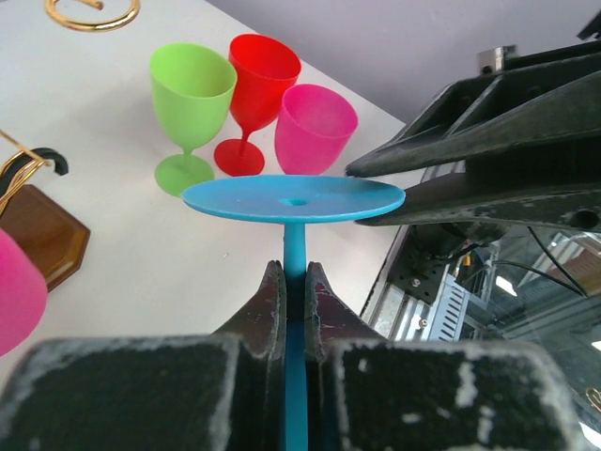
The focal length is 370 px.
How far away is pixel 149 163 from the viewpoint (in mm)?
485

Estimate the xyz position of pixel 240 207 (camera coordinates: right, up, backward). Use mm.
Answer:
(-19, 6, -112)

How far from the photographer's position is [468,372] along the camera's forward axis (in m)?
0.032

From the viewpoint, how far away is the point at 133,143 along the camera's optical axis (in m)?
0.495

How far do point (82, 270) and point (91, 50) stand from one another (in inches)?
15.15

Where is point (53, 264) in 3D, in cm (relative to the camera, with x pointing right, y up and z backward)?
(-25.3, -3.9, -36.6)

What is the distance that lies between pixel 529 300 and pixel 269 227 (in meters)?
0.412

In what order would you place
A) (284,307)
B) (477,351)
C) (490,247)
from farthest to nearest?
1. (490,247)
2. (284,307)
3. (477,351)

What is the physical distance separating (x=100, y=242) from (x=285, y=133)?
0.239 metres

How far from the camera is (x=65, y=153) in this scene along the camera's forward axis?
0.454 m

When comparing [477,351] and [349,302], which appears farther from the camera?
[349,302]

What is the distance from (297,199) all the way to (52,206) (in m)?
0.388

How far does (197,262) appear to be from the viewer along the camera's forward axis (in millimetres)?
429

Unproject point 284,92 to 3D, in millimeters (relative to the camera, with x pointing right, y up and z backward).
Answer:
(-21, 148, -405)

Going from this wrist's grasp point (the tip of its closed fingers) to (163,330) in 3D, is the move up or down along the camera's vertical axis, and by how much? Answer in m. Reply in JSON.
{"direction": "down", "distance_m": 0.089}

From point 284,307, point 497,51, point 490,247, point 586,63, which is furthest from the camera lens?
point 490,247

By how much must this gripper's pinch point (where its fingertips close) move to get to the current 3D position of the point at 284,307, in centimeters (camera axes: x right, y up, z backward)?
(-0.3, -0.5, 4.4)

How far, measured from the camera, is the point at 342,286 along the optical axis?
0.471 m

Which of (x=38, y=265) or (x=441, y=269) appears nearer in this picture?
(x=38, y=265)

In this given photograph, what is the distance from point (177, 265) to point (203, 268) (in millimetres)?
30

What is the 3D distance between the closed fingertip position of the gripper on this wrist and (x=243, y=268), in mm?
303

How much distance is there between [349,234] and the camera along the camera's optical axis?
52.2cm

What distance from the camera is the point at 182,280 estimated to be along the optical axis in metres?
0.412

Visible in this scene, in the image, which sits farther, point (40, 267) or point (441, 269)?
point (441, 269)

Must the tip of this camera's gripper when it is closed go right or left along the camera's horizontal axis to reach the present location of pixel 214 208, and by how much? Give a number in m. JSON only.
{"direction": "left", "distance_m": 0.024}

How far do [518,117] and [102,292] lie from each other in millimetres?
396

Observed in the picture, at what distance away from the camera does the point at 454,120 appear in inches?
6.56
